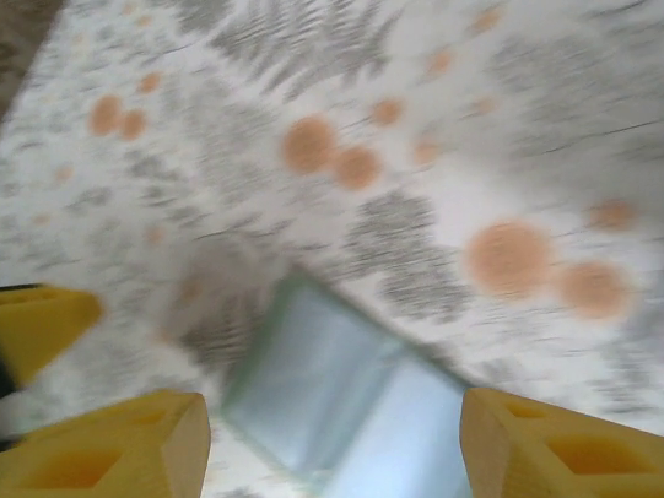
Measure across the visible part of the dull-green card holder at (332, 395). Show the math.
Actual span ≈ 10.0 cm
Edge pixels: (316, 494), (414, 349)
Span in the image = √((414 − 316)² + (494 − 349)²) = 175 px
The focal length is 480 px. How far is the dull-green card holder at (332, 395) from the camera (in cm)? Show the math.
Depth = focal length × actual span / span in the image = 480 × 10.0 / 175 = 27.4 cm
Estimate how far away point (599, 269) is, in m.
0.230
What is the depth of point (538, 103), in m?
0.259
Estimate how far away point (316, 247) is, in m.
0.302
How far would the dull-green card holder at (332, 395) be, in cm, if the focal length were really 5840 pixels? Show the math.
Depth = focal length × actual span / span in the image = 5840 × 10.0 / 175 = 333.7 cm
